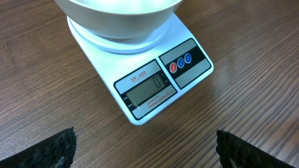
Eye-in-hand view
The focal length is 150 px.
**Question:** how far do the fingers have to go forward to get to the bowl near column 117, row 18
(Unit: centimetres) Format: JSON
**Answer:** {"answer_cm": 7.0}

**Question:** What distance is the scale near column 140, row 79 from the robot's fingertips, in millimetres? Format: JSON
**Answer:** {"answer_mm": 109}

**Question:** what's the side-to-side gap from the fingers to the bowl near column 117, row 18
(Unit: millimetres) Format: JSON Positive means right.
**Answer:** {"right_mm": -27}

